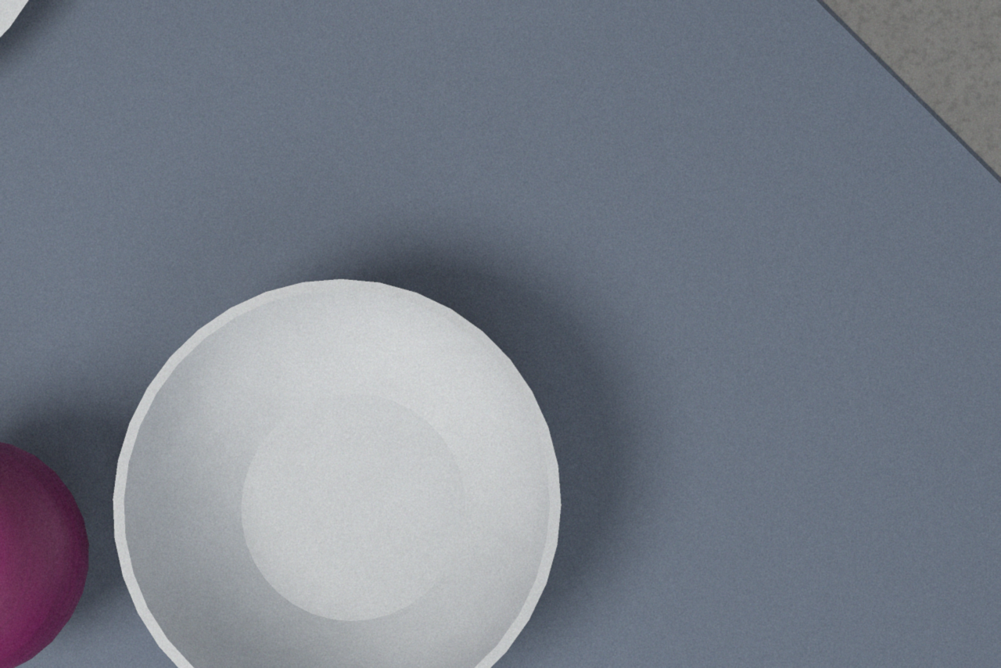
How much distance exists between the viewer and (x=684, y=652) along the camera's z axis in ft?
1.68

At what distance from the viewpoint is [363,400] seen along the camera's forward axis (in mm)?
523

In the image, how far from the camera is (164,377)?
0.49 m

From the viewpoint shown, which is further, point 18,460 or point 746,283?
point 746,283

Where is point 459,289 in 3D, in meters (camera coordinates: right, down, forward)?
(-0.012, -0.013, 0.529)

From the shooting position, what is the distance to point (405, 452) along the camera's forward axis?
0.52 meters

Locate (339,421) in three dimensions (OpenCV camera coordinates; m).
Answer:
(-0.047, 0.026, 0.522)

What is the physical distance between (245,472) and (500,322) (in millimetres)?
87

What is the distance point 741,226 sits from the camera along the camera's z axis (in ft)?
1.73

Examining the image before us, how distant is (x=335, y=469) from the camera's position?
521 millimetres

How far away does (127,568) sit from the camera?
0.49 meters

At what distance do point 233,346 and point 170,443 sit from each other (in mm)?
33

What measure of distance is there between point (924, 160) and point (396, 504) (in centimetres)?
18.5

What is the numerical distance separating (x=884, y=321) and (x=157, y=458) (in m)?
0.21

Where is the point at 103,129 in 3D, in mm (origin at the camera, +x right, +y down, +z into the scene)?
(-121, -62, 543)

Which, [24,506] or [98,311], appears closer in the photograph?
[24,506]

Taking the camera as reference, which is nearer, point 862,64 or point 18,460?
point 18,460

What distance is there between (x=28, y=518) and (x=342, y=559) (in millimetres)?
92

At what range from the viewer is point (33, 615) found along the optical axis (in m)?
0.47

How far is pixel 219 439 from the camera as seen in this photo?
1.696 feet

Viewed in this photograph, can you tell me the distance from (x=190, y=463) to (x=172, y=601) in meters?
0.04
